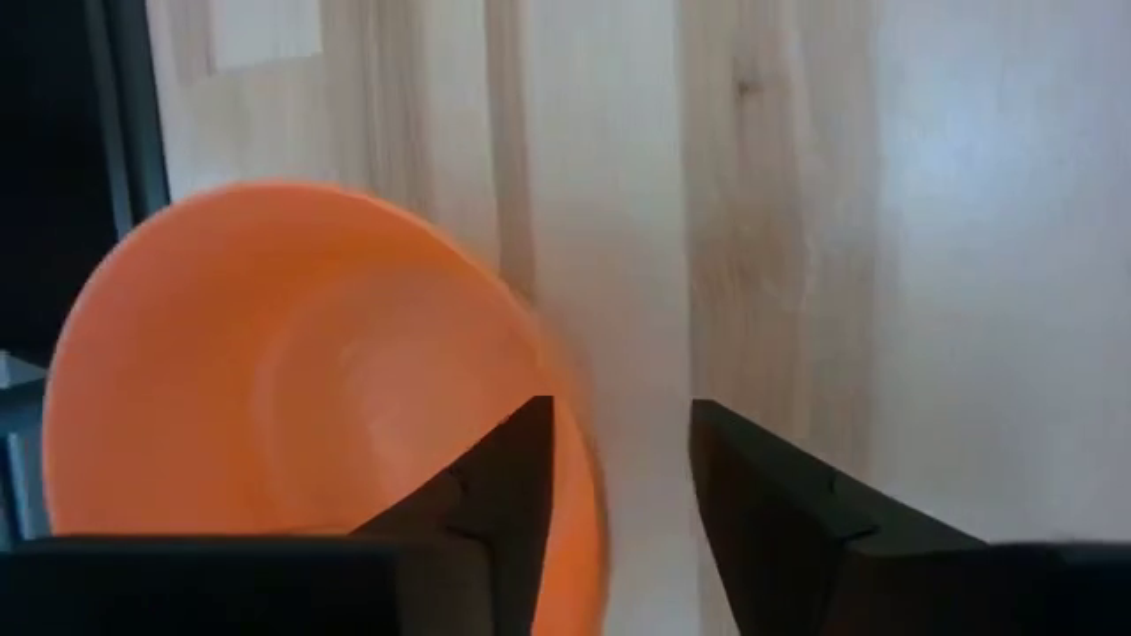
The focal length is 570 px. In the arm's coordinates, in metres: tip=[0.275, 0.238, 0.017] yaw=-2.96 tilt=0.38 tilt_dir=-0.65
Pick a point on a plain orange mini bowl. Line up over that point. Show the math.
Plain orange mini bowl: pixel (296, 354)
Where the gripper would land: (639, 393)
Gap right in the picture ≈ -0.085 m
Gap up in the picture ≈ 0.007 m
Picture right, in the arm's axes = (cos(yaw), sin(yaw)) = (cos(-2.96), sin(-2.96)) = (-0.984, -0.181)
Picture up, in the arm's axes = (-sin(yaw), cos(yaw)) = (0.181, -0.984)
Move = gap right × picture right + gap up × picture up = -0.085 × (-0.984, -0.181) + 0.007 × (0.181, -0.984) = (0.085, 0.008) m
Goal = tip + move = (0.275, 0.238) + (0.085, 0.008) = (0.360, 0.246) m
Length of the move = √(0.085² + 0.008²) = 0.085 m
Lined up already (within 0.02 m)? 0.085 ≥ 0.02, so no
